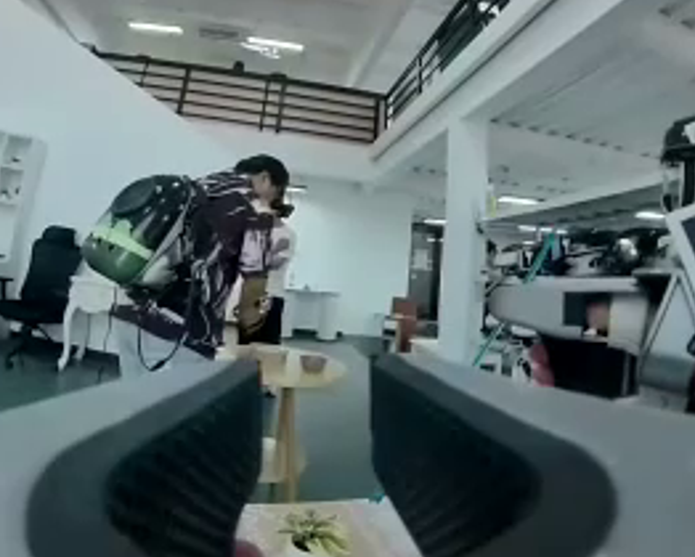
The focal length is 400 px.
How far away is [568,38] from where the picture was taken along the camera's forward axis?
1.669m

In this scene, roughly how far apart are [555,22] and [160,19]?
27.100ft

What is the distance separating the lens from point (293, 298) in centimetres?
614.6

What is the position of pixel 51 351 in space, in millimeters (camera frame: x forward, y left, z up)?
(3186, 2625, -794)

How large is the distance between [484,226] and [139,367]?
236.6 centimetres

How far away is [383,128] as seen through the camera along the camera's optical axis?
5.487 metres

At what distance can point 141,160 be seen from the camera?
3.295 metres

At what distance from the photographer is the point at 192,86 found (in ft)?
15.936

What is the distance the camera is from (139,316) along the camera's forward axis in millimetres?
1228

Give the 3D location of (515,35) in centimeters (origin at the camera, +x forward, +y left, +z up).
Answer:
(209.1, -109.4, 145.8)

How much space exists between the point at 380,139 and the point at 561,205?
10.526ft

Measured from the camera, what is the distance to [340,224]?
6244 millimetres

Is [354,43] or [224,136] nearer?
[224,136]

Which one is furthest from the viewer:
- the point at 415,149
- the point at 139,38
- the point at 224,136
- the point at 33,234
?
the point at 139,38

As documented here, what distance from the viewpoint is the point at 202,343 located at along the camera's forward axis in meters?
1.302

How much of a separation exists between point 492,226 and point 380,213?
371.8cm

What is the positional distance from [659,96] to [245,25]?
7.568 meters

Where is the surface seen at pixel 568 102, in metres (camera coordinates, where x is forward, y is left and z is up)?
(2.921, -1.907, 1.391)

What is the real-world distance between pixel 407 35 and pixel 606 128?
427.6cm

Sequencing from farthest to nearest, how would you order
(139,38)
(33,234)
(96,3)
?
(139,38) > (96,3) > (33,234)

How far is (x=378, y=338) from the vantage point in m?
6.522

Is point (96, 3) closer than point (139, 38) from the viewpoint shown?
Yes

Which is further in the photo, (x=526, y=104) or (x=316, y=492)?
(x=526, y=104)
